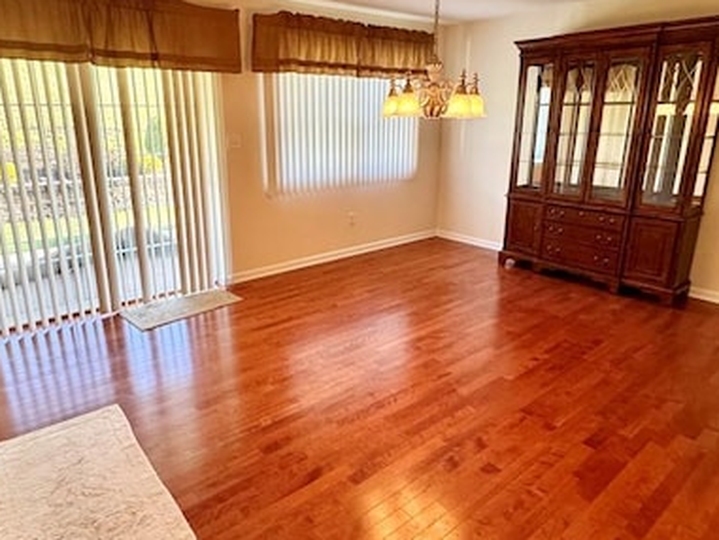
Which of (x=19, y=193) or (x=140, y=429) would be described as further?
(x=19, y=193)

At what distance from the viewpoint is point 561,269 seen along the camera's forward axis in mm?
4608

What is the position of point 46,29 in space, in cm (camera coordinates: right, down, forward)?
(-196, -151, 294)

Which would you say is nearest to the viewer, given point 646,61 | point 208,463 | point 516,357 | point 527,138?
point 208,463

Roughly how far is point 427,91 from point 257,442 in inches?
83.9

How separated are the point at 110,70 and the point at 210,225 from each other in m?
1.40

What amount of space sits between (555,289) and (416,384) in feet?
6.84

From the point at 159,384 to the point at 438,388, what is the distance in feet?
5.24

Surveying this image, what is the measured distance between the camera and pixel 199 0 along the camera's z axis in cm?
365

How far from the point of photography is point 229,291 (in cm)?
425

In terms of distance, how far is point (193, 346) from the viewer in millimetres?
3279

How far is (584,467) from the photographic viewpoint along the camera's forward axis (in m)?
2.25

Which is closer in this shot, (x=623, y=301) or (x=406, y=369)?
(x=406, y=369)

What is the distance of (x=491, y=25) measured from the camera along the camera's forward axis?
512 cm

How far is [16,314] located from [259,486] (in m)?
2.40

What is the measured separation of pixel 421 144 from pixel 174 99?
9.67ft

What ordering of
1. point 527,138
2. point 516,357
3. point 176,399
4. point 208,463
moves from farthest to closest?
point 527,138, point 516,357, point 176,399, point 208,463

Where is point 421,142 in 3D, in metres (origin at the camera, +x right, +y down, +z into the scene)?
(0.70, -1.48, 5.70)

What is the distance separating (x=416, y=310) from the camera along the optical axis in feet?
12.8

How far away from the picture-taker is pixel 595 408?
268 centimetres

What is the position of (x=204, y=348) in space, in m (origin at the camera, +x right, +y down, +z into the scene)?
(-1.04, 0.51, 3.26)

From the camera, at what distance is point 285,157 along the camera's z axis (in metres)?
4.50
